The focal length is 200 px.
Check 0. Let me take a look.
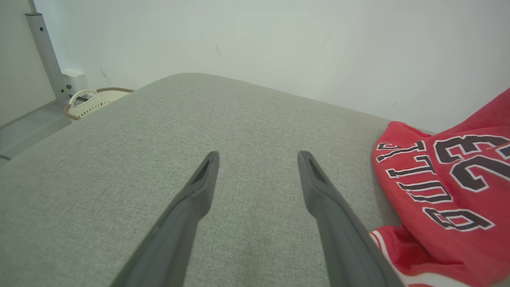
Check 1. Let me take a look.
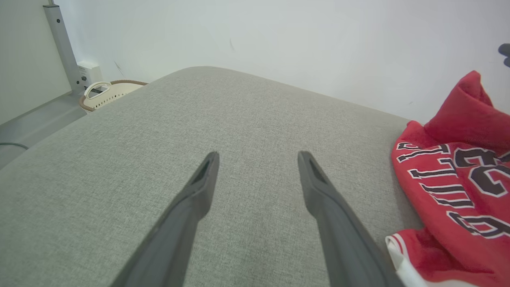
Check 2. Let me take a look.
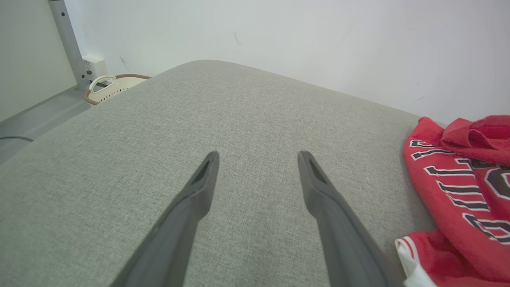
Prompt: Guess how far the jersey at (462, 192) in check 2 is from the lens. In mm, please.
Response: roughly 165 mm

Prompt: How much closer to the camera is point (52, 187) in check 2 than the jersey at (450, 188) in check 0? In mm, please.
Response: 28 mm

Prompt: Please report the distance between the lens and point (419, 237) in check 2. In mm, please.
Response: roughly 151 mm

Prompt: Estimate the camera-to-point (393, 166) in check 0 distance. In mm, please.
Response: roughly 223 mm

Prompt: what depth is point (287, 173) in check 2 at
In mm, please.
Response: roughly 196 mm

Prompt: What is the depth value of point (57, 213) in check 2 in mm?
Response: roughly 145 mm

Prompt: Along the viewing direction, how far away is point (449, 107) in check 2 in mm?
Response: roughly 520 mm

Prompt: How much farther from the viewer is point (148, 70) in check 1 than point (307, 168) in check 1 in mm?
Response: roughly 616 mm

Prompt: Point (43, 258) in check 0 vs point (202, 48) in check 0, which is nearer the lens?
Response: point (43, 258) in check 0

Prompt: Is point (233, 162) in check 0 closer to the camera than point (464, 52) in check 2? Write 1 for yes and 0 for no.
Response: 1

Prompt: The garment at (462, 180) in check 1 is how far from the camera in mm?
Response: roughly 190 mm

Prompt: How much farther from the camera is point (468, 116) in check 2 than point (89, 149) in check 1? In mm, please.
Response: 307 mm

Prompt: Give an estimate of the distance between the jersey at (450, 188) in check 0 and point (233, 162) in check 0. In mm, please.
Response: roughly 229 mm

